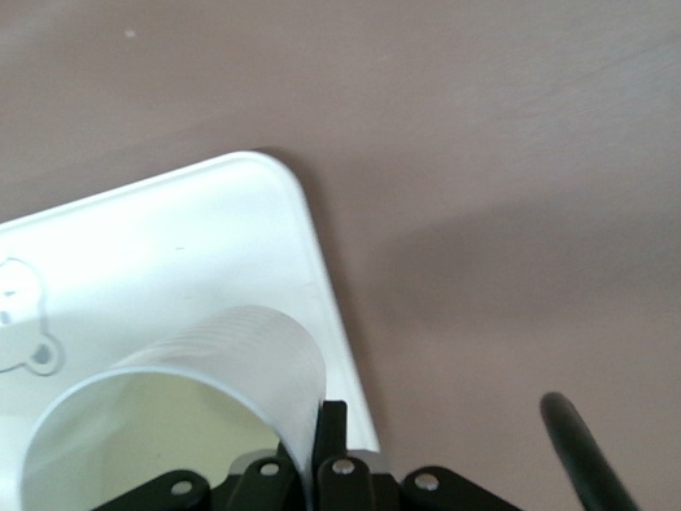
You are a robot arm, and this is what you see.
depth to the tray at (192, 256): 12.0 inches
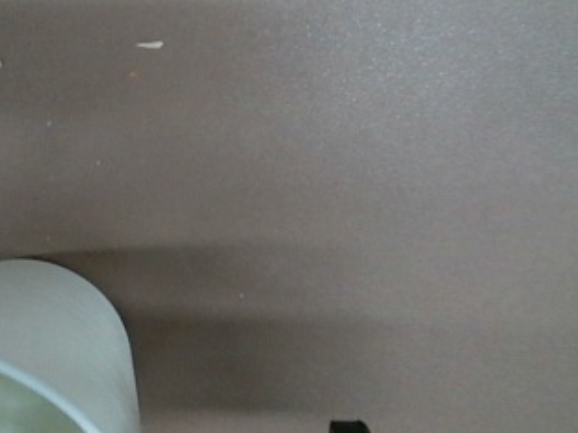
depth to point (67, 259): 7.3 inches
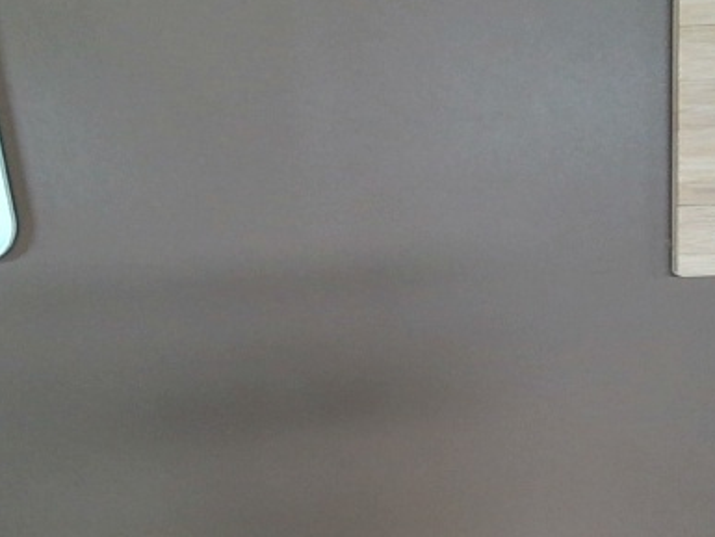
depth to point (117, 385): 24.8 inches
